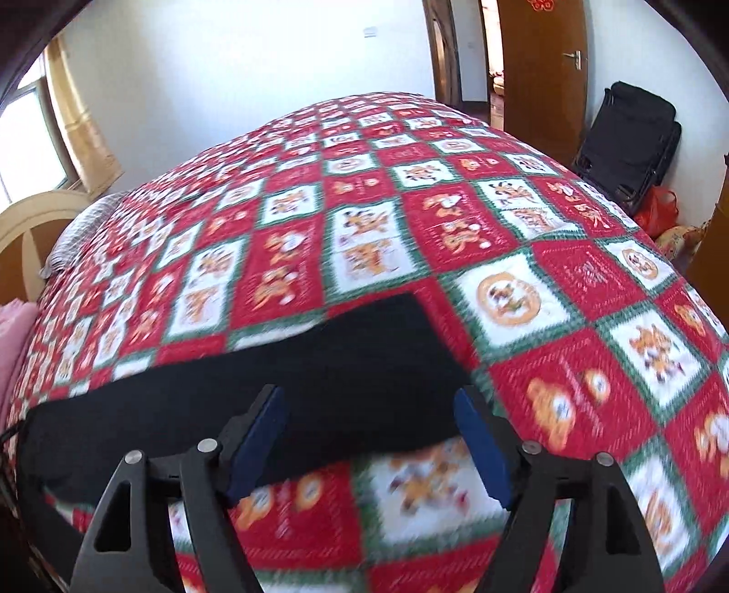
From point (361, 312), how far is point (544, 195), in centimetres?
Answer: 29.0 cm
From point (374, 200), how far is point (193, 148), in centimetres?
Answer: 217.6 cm
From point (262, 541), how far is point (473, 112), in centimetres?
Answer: 428.1 cm
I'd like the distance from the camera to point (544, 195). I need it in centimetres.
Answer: 28.9 cm
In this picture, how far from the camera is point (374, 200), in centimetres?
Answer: 33.1 cm
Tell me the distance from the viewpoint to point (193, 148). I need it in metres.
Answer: 1.587 m
